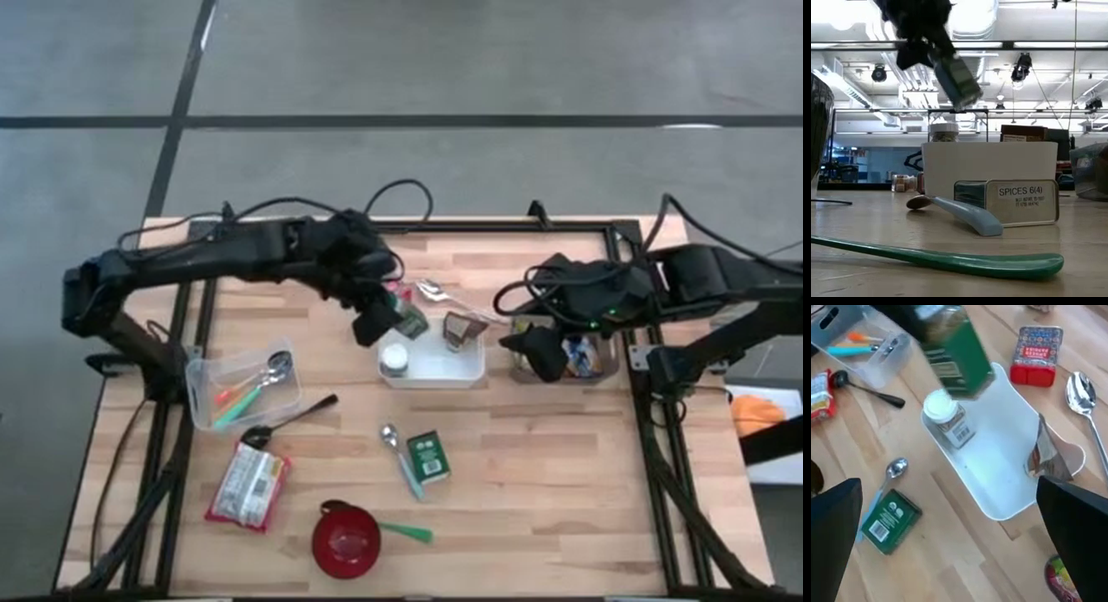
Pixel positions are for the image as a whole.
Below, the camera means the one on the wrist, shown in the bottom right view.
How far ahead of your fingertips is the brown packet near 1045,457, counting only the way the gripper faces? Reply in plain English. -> Along where the gripper points, the separation between its tips and the brown packet near 1045,457 is 224 millimeters.
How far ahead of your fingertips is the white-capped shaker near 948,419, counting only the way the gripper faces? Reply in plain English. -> Along where the gripper points, the separation between its tips and the white-capped shaker near 948,419 is 259 millimeters.
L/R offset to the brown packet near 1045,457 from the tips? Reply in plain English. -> The sideways correction needed to align the end effector with the brown packet near 1045,457 is 133 millimeters to the right.
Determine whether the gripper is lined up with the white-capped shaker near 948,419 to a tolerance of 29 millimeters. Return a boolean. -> false
